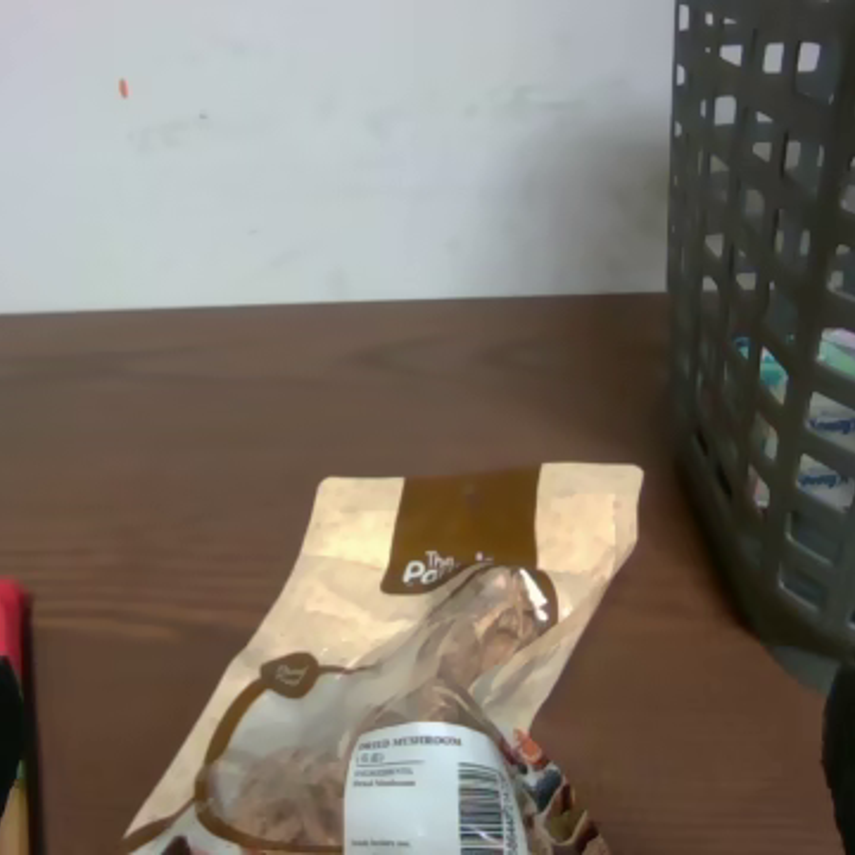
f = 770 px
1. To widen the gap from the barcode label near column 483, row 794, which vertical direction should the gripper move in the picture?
up
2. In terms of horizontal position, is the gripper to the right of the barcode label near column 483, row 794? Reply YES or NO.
NO
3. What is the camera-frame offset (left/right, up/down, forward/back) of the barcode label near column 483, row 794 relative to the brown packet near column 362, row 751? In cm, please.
right 3.3 cm, then down 0.5 cm, then back 1.6 cm
